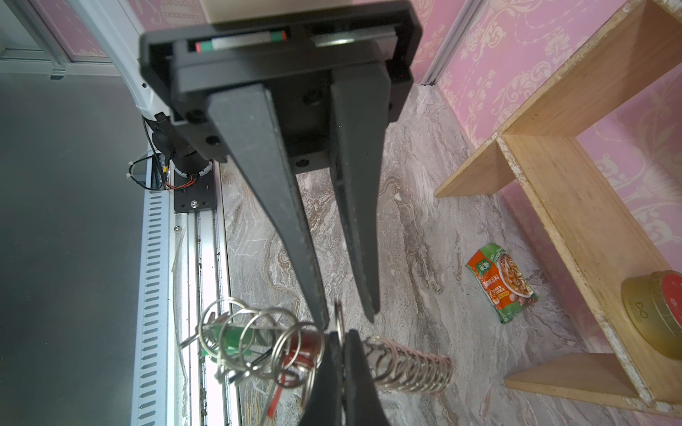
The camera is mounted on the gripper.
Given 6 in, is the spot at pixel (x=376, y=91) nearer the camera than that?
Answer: Yep
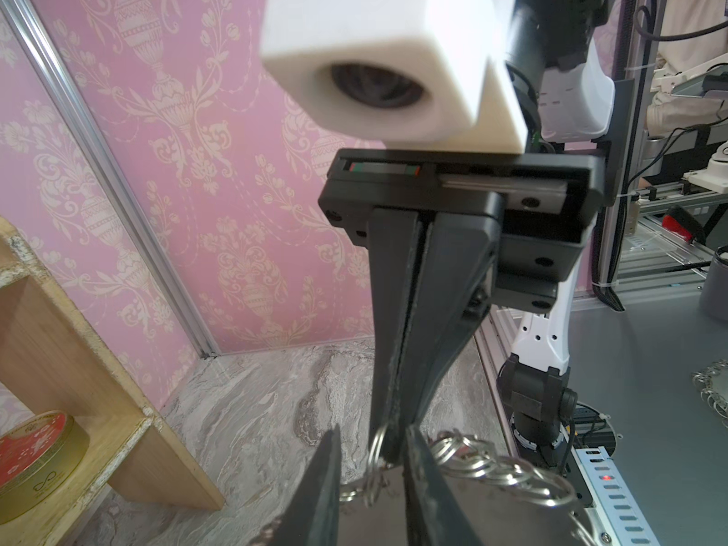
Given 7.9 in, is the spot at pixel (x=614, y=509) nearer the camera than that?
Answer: Nope
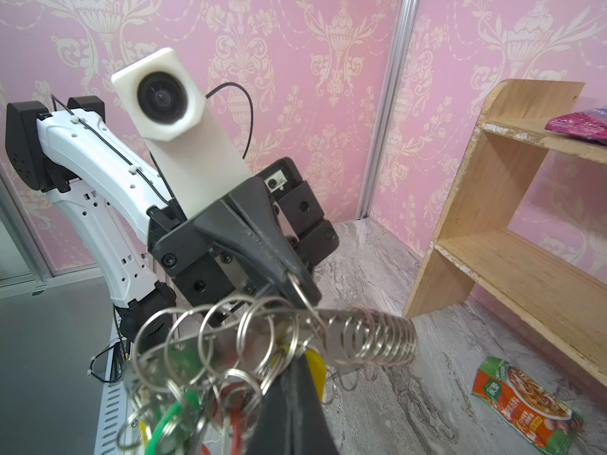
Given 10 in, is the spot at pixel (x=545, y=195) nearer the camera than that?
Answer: Nope
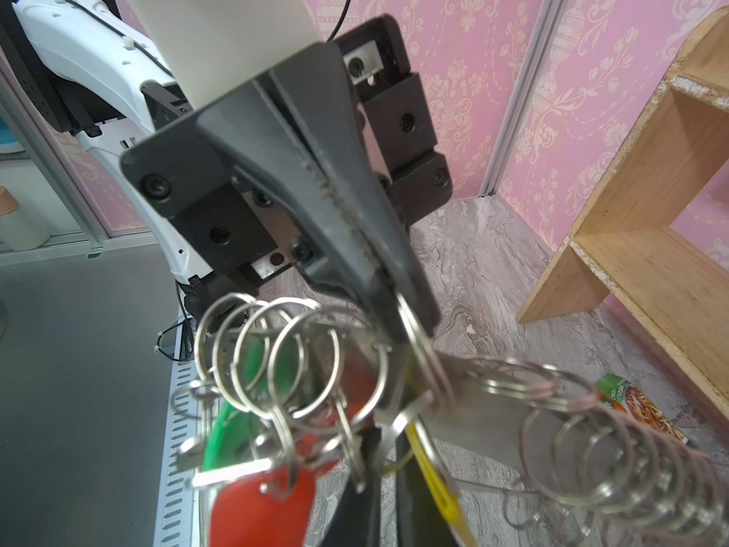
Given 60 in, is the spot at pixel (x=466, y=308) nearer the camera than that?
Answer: Yep
